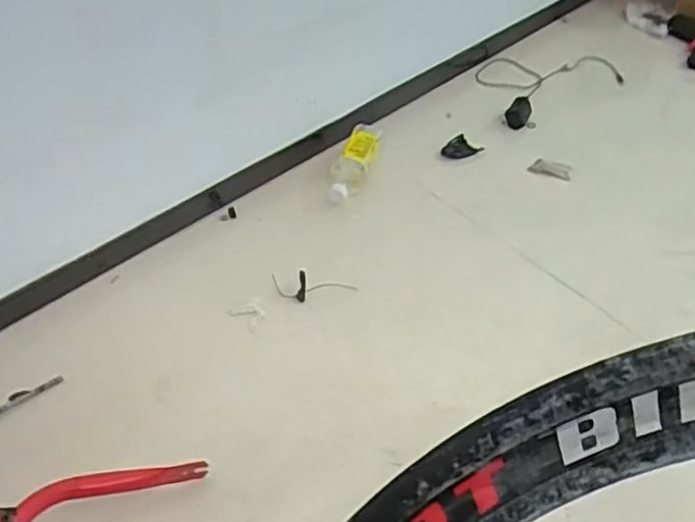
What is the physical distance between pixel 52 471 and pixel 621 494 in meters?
0.84

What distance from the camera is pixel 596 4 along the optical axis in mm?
1552

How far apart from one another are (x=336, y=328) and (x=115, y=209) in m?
0.35

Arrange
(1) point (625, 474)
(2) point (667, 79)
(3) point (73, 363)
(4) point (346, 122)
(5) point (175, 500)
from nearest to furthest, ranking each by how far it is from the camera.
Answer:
1. (1) point (625, 474)
2. (5) point (175, 500)
3. (3) point (73, 363)
4. (4) point (346, 122)
5. (2) point (667, 79)

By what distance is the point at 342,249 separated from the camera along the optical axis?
1.09 meters

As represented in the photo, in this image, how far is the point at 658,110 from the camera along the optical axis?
4.462ft

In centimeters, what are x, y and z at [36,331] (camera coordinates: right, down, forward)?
(-44.5, 10.1, 98.7)

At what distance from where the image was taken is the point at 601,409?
0.19m

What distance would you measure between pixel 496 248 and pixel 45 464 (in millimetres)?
696

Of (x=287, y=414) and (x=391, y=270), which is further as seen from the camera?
(x=391, y=270)

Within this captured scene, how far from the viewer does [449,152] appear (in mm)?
1249

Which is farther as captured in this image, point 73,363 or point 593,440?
point 73,363

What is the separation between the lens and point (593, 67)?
1440 mm

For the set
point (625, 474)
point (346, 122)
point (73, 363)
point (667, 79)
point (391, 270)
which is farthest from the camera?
point (667, 79)

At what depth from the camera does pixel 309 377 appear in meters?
0.91

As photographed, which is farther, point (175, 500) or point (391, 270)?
point (391, 270)

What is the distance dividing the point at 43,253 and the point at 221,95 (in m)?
0.37

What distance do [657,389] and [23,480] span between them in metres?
0.87

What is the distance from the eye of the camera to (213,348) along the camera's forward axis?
998 mm

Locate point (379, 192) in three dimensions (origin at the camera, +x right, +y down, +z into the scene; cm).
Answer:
(5.5, -11.7, 117.2)

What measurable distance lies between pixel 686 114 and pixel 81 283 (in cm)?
114.8

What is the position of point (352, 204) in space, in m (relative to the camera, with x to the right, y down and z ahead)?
(0.008, -0.094, 1.150)

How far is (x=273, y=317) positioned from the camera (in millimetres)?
1023
